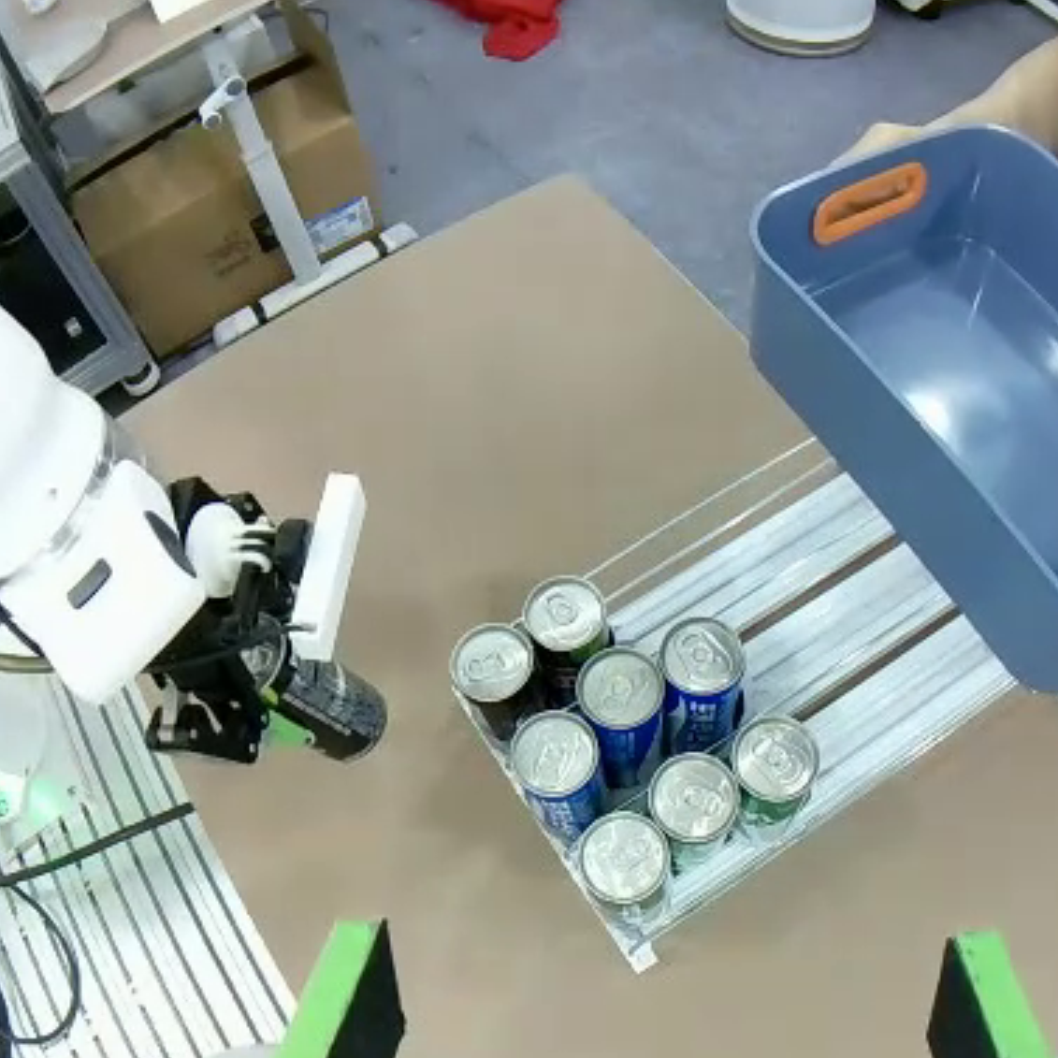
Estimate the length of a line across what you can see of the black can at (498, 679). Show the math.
Real size ≈ 4.8 cm
Opposite edges: (468, 701), (532, 655)
Apparent size = √((532 - 468)² + (701 - 655)²) = 79 px
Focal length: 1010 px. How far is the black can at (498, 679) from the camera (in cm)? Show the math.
Depth = focal length · real size / apparent size = 1010 · 4.8 / 79 = 61.4 cm
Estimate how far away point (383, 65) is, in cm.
233.5
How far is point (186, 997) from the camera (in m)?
0.794
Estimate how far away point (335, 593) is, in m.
0.395
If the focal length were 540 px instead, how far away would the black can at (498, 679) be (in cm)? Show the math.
Depth = focal length · real size / apparent size = 540 · 4.8 / 79 = 32.8 cm
